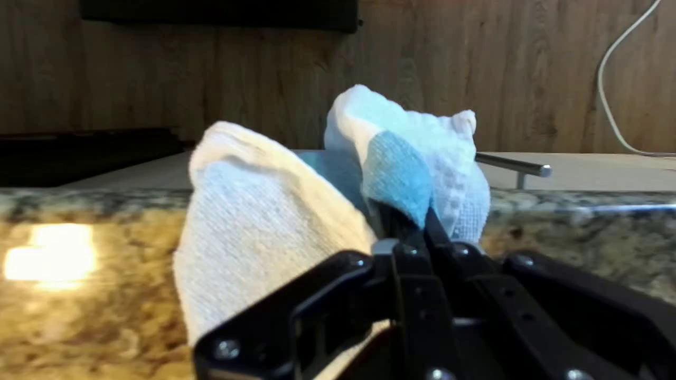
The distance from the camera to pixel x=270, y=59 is 921 millimeters.
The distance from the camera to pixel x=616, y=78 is 1029 millimeters.
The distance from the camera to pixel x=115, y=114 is 912 millimeters.
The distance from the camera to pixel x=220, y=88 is 922 millimeters.
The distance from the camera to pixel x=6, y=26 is 858 millimeters.
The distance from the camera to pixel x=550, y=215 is 186 millimeters.
